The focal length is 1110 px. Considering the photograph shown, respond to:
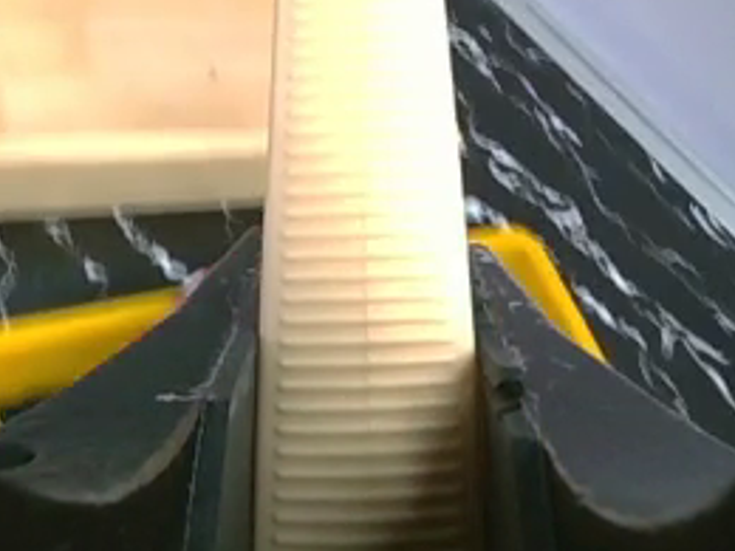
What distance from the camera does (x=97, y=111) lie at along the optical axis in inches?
26.71

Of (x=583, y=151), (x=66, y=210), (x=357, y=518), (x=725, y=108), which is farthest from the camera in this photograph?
(x=725, y=108)

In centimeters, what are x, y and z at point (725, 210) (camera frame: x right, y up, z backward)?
(27.6, 5.1, -84.5)

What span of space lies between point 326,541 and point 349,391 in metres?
0.013

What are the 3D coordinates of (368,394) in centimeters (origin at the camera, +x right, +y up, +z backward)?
(0.0, -1.1, -10.3)

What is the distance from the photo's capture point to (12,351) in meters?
0.524

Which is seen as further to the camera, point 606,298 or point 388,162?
point 606,298

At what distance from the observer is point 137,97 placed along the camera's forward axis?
2.276ft

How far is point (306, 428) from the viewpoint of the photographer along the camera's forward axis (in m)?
0.102

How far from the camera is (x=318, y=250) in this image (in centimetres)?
10.9

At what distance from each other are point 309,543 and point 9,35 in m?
0.652

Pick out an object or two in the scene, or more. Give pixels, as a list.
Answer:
- wooden hanger (363, 145)

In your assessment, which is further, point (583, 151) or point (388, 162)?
point (583, 151)

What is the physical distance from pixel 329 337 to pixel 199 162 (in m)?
0.547

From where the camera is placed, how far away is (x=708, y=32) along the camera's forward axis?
0.865m

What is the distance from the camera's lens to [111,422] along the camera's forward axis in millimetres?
89

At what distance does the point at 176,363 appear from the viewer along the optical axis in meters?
0.103

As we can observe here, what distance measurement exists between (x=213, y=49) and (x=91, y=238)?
0.570 feet
